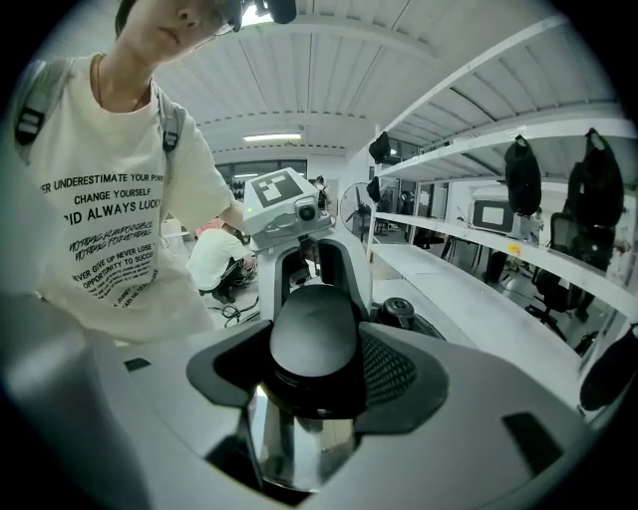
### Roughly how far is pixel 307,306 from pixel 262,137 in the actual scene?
3.700 metres

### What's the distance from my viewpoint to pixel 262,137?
2.653 metres

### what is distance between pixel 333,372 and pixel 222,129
4.256 metres

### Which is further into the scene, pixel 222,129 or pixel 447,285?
Pixel 222,129

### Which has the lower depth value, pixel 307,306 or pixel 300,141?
Pixel 307,306

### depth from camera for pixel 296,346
0.076 metres

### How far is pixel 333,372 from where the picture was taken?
0.062 metres

